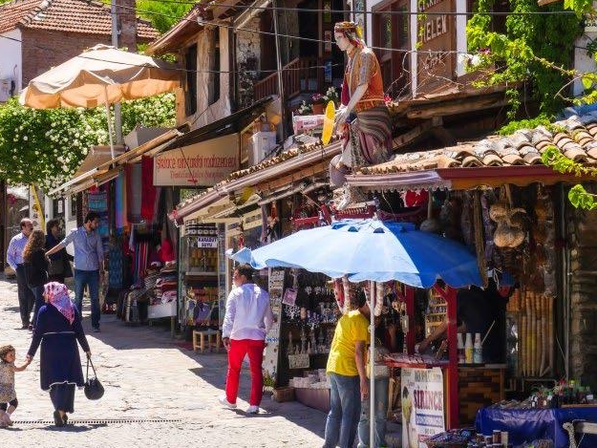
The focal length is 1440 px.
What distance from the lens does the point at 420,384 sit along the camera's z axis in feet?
43.1

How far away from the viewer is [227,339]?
16.9m

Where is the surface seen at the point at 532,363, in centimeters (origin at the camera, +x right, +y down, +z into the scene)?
(214, 127, 1324)

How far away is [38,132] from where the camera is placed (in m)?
31.7

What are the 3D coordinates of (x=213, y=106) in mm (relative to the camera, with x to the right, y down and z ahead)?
(-1614, -2231, 27362)

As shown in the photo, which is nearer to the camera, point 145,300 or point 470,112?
point 470,112

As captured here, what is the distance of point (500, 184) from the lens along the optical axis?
11.7 meters

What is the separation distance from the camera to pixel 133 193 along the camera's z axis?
85.6ft

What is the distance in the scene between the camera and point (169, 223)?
2595 cm

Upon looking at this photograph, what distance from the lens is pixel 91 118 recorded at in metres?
32.4

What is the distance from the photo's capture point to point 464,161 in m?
11.6

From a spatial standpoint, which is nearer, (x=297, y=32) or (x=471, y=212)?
(x=471, y=212)

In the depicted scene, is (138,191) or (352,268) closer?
(352,268)

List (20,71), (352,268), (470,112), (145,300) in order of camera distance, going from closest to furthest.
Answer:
1. (352,268)
2. (470,112)
3. (145,300)
4. (20,71)

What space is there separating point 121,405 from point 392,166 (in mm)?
5362

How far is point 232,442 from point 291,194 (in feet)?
14.7

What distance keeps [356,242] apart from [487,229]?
1.26 m

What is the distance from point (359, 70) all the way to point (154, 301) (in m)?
9.83

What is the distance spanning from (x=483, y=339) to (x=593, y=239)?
1.49m

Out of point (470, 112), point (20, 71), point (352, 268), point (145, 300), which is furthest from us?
point (20, 71)

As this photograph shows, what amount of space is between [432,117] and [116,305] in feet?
42.8

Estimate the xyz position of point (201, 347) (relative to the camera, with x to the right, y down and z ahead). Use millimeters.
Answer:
(-1441, 1822, 21295)

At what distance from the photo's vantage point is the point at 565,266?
13.1 m
